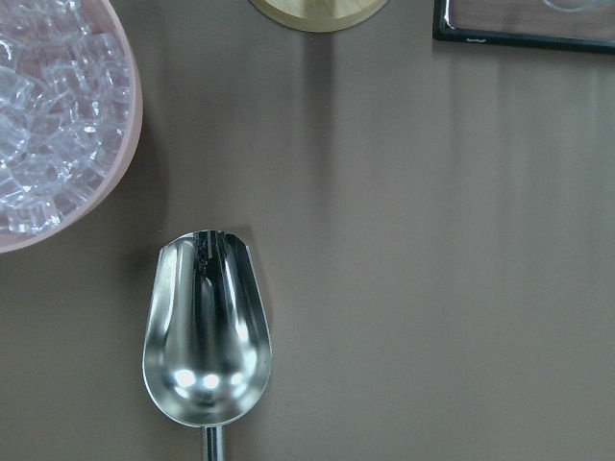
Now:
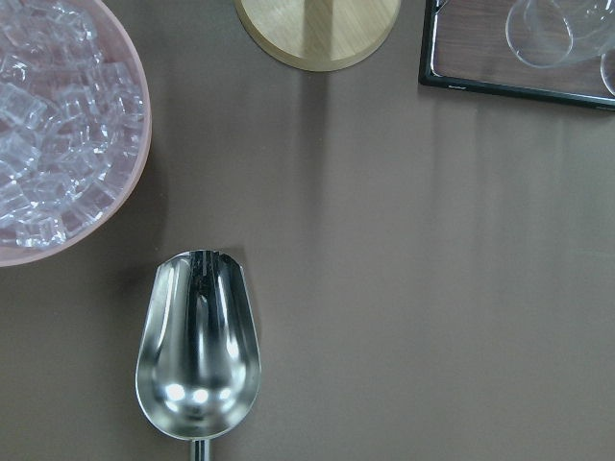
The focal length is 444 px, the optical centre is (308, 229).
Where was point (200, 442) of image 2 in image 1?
[212, 429]
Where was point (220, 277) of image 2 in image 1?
[226, 258]
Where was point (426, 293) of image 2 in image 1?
[447, 268]
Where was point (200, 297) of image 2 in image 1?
[205, 280]
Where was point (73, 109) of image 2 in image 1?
[61, 86]
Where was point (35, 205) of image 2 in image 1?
[27, 189]
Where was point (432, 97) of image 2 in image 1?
[449, 53]
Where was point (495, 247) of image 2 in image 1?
[523, 215]
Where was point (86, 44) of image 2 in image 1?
[71, 15]
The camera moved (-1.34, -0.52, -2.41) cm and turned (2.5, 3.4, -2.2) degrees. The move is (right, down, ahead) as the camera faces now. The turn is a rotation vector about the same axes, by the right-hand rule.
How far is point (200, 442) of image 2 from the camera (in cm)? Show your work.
Same point in image 1: (212, 429)
Lens distortion: small
With the camera's turn undone = (212, 429) rotated by (-2.5, -3.4, 2.2) degrees = (173, 452)
Parallax in x = 173 − 200 = -27 px
Pixels from centre = 173 − 308 = -135 px
Depth = (focal length × move right − pixels from centre × move ahead) ÷ parallax = (444 × (-1.34) − (-135) × (-2.41)) ÷ (-27) = (-594.96 − 325.35) ÷ (-27) = -920.31 ÷ (-27) = 34.1 cm
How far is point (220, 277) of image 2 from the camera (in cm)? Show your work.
Same point in image 1: (226, 258)
Lens distortion: small
With the camera's turn undone = (226, 258) rotated by (-2.5, -3.4, 2.2) degrees = (197, 274)
Parallax in x = 197 − 220 = -23 px
Pixels from centre = 197 − 308 = -111 px
Depth = (focal length × move right − pixels from centre × move ahead) ÷ parallax = (444 × (-1.34) − (-111) × (-2.41)) ÷ (-23) = (-594.96 − 267.51) ÷ (-23) = -862.47 ÷ (-23) = 37.5 cm
